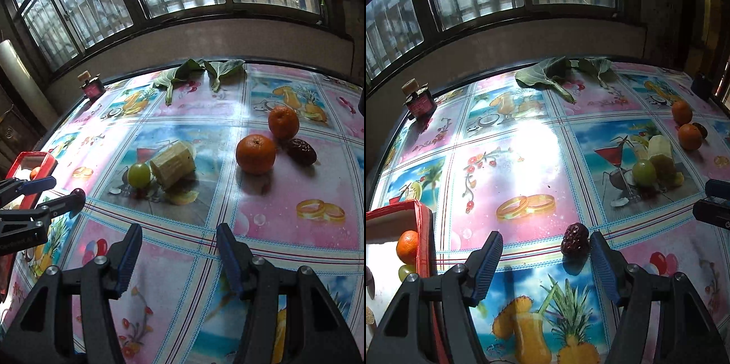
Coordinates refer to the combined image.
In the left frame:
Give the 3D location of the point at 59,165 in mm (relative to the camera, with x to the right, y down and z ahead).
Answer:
(-230, -32, 263)

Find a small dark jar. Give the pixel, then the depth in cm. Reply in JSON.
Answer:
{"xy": [92, 88], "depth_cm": 38.0}

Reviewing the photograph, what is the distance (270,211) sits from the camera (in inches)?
4.97

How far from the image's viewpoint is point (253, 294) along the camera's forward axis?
5.8 cm

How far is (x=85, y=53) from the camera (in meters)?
1.026

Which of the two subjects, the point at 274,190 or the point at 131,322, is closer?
the point at 131,322

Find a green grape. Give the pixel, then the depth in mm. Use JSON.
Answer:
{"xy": [139, 175], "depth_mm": 161}

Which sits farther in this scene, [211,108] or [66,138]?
[66,138]

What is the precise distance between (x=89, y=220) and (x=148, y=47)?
117.2 cm

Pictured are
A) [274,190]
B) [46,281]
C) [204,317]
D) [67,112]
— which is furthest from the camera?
[67,112]

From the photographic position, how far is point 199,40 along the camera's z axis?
0.773 metres

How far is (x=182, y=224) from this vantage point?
0.460ft

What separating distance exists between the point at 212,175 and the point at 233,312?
0.120 m

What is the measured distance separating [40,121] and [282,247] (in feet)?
6.736

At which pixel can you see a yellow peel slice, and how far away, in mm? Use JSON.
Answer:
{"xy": [183, 197], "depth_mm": 155}

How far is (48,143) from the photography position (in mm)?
351

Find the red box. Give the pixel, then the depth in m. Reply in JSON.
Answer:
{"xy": [31, 161], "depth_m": 0.300}

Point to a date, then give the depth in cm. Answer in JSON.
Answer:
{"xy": [301, 151], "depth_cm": 13.2}

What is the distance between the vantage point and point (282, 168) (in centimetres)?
14.4

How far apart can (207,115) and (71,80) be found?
1639 millimetres

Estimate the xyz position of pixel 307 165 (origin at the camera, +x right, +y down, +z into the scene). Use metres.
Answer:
(0.123, -0.017, 0.136)

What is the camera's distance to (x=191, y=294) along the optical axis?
10.7 cm
